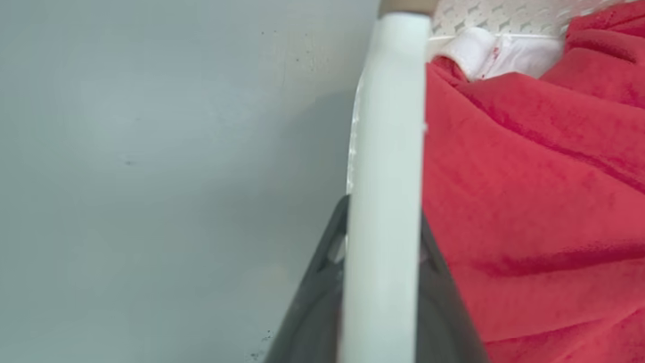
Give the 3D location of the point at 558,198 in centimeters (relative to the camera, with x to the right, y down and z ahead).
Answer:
(8.5, 0.6, 14.8)

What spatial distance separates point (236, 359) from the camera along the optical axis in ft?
0.75

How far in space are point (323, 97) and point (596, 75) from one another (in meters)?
0.13

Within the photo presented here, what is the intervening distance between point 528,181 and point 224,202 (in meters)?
0.14

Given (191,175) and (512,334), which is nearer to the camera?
(512,334)

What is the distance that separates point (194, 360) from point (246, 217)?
0.254 feet

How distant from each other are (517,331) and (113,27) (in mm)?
213

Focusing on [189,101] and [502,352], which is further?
[189,101]

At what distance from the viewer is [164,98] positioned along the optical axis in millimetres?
215

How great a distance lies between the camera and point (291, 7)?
8.67 inches

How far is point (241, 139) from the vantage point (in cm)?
22.1

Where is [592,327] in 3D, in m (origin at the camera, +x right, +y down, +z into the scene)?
(0.085, 0.046, 0.126)

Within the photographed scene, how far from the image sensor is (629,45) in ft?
0.54

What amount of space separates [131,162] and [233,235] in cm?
5.8

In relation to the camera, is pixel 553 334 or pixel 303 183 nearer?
pixel 553 334

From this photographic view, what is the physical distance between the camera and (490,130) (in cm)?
15.9

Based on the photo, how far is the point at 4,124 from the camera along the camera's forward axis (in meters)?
0.20

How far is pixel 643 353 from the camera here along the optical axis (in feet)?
0.42

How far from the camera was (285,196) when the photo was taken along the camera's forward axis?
0.741 feet

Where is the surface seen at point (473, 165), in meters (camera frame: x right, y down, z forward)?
(0.057, -0.006, 0.160)

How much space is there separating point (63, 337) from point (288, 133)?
0.469 feet
